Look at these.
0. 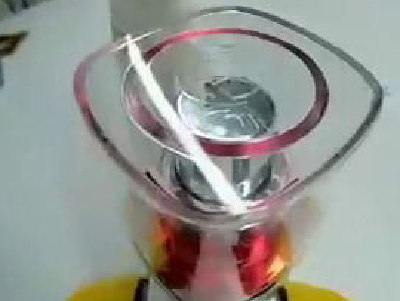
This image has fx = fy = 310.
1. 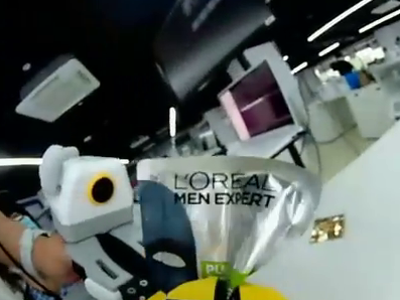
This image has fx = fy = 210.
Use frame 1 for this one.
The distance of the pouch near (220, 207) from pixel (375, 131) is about 3015 millimeters.
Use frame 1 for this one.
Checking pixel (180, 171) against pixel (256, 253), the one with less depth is pixel (256, 253).
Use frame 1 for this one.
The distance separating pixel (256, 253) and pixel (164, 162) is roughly 73 millimeters.
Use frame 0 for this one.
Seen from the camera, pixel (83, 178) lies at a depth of 232 millimeters.
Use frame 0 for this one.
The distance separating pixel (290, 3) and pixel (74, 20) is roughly 333 millimeters.
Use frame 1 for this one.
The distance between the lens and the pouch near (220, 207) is 111 millimeters.
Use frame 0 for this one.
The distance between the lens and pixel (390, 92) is 294 millimeters.
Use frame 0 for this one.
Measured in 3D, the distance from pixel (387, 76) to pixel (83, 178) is 338 millimeters.
